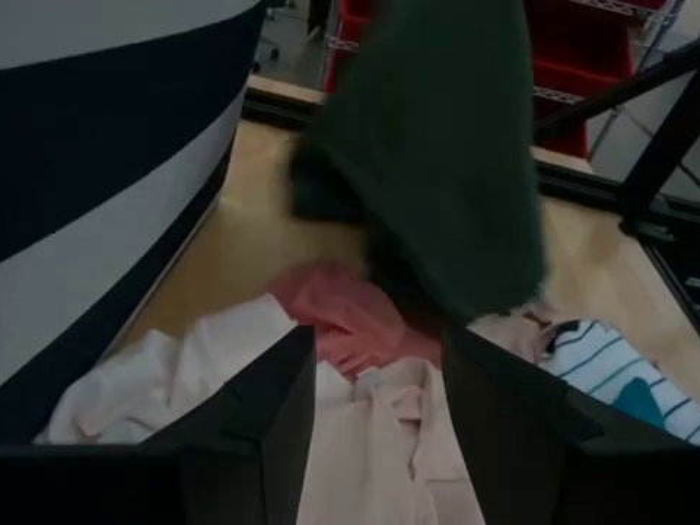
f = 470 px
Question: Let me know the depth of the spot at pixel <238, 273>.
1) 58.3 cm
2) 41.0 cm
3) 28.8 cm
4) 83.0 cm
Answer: 2

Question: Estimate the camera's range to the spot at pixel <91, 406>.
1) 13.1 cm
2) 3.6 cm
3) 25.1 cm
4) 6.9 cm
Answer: 3

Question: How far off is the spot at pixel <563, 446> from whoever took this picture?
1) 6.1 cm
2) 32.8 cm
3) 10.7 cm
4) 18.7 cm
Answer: 1

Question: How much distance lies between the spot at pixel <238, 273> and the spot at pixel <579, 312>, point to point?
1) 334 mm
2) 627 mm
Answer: 1

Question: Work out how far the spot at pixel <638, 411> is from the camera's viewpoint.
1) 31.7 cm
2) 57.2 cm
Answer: 1

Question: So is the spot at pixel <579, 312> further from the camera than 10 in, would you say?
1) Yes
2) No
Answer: 1

